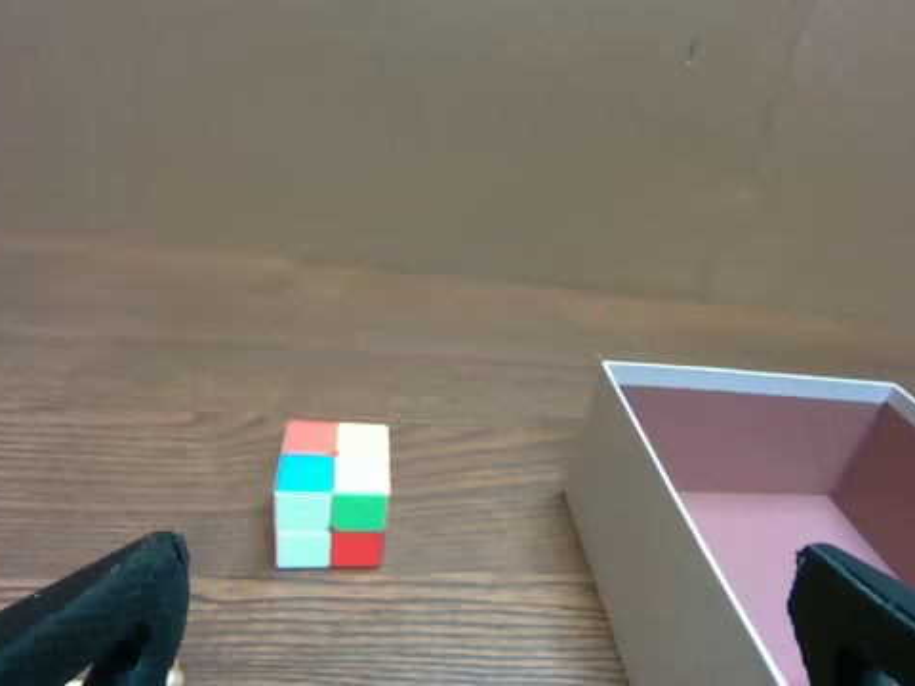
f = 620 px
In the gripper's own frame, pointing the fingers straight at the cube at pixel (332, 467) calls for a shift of 74mm to the left and 102mm down.
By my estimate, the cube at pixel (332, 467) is 282mm from the camera.
